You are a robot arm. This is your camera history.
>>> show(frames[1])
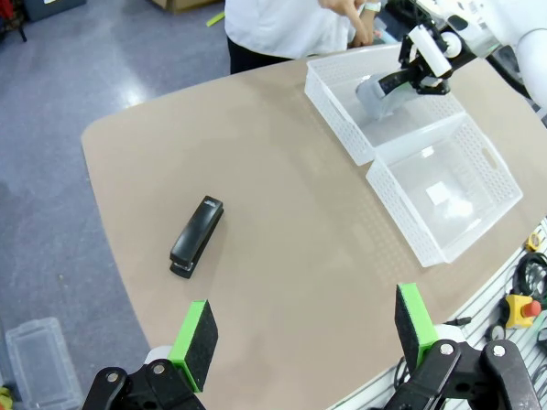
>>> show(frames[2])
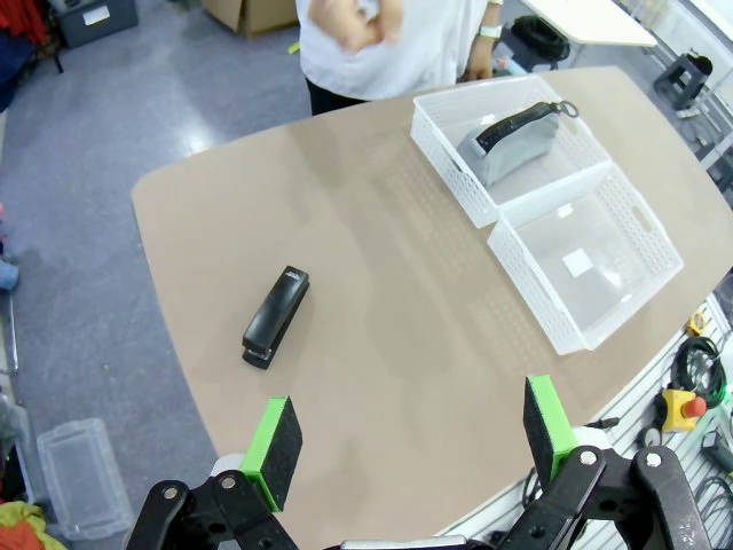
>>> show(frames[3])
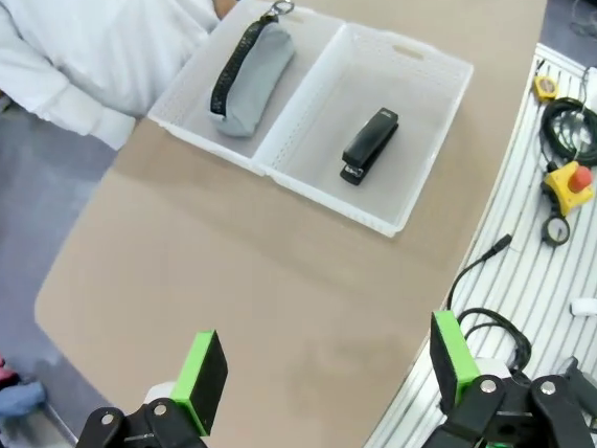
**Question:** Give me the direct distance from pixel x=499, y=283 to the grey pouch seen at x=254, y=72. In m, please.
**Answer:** about 0.544 meters

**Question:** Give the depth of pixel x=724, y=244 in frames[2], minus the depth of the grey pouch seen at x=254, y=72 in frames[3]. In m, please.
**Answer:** 0.116 meters

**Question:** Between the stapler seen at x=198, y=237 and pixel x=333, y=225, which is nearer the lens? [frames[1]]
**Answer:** the stapler seen at x=198, y=237

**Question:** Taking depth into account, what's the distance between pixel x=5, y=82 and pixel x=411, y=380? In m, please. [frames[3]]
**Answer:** about 0.841 meters

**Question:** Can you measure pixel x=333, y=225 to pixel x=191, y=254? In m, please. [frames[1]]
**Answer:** about 0.235 meters

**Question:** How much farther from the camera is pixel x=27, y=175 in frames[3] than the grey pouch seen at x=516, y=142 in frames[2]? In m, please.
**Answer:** 1.336 meters

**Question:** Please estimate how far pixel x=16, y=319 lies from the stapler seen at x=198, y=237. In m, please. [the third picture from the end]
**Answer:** about 1.339 meters

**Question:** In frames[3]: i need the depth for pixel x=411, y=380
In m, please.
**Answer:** about 0.565 meters

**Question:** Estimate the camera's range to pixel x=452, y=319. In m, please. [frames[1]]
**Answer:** about 0.629 meters

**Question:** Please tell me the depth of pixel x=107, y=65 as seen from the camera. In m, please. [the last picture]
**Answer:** about 0.611 meters

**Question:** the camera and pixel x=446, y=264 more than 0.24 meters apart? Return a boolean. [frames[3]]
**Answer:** true

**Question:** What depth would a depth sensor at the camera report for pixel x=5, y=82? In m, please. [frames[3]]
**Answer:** about 0.468 meters

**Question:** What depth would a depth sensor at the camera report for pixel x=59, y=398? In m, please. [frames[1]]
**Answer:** about 1.011 meters

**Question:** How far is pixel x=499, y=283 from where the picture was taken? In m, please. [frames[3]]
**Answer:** about 0.592 meters

